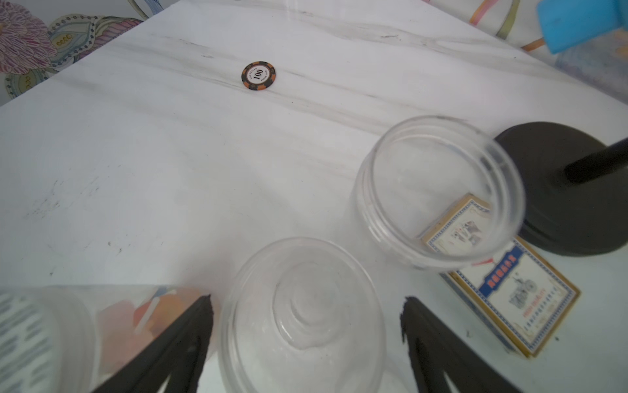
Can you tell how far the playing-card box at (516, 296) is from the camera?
148 mm.
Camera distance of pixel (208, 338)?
94 mm.
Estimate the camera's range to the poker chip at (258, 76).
254 mm.
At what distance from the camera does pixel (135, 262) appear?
186 mm.
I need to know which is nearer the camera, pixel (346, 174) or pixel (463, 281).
Pixel (463, 281).
